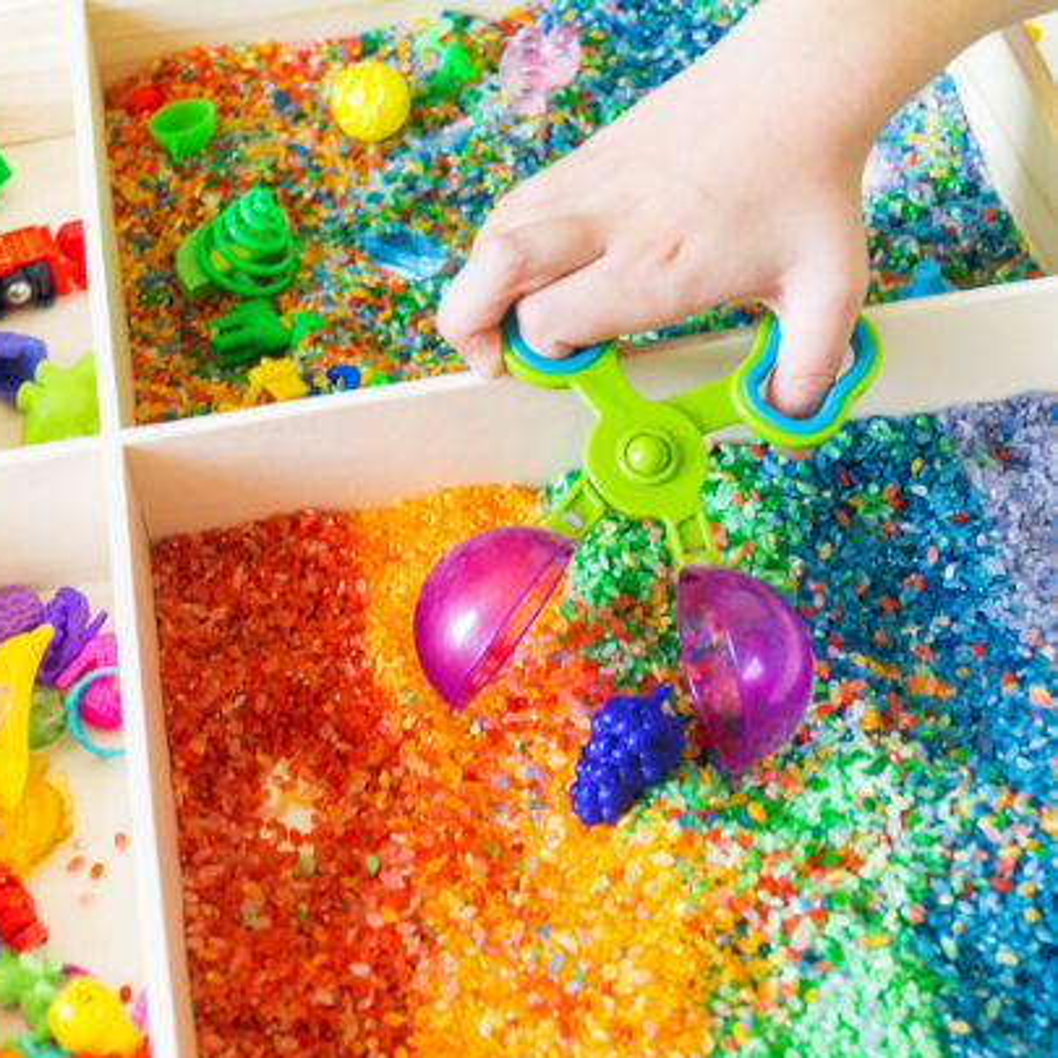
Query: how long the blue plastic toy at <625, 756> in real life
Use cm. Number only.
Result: 3.9
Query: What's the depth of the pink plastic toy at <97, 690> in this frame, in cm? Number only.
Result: 56.9
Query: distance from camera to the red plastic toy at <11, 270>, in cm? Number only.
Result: 64.8
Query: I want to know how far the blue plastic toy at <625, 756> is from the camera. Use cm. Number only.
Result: 53.1
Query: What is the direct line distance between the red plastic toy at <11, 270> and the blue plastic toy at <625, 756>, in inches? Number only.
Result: 9.8
